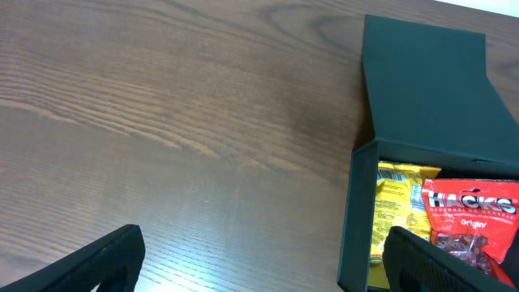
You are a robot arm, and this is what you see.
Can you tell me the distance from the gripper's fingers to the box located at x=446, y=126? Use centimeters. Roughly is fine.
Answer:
33
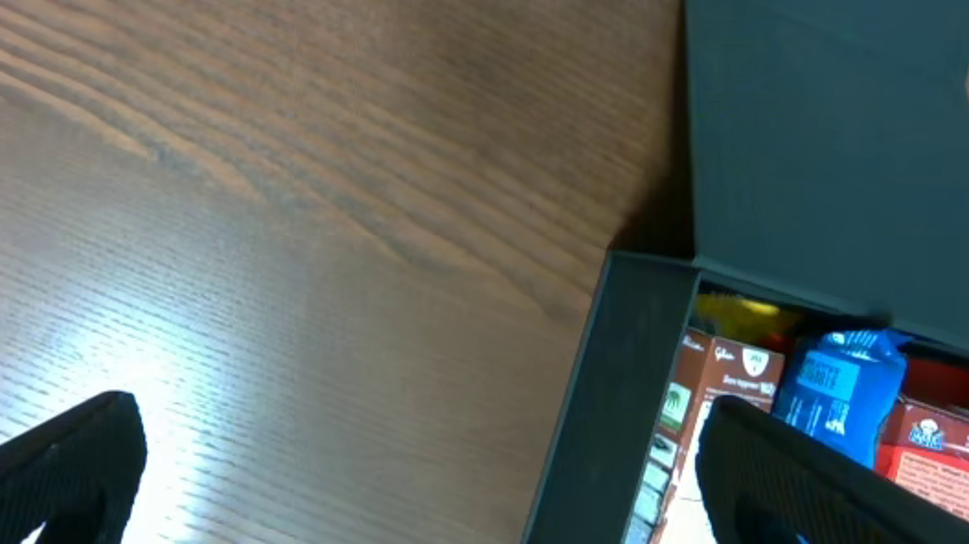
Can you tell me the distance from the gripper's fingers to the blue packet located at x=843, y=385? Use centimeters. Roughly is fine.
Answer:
26
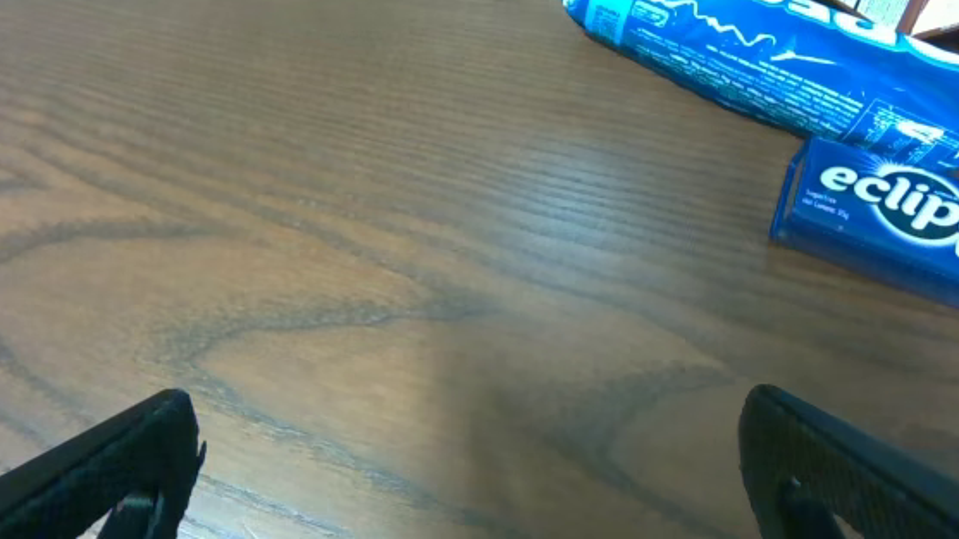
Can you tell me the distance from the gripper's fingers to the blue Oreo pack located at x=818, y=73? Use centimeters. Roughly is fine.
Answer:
18
